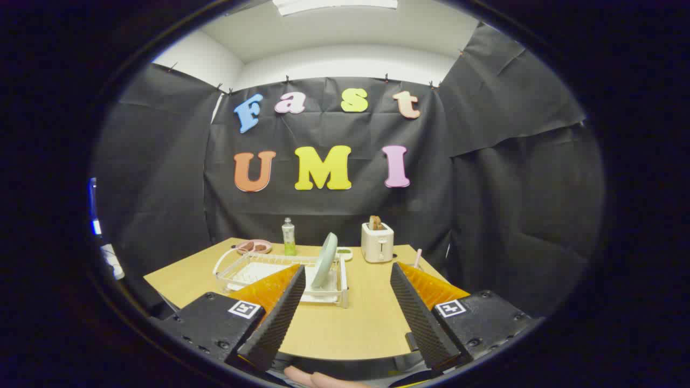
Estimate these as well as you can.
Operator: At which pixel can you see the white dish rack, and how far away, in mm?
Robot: 253,268, 576 mm
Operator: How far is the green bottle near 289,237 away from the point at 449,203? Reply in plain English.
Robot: The distance is about 1036 mm.
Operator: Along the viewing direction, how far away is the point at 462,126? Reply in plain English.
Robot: It's about 866 mm away.
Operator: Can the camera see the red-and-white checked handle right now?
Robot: no
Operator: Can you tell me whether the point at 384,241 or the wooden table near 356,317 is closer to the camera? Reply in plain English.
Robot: The closer one is the wooden table near 356,317.
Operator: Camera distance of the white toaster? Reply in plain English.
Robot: Close to 719 mm.
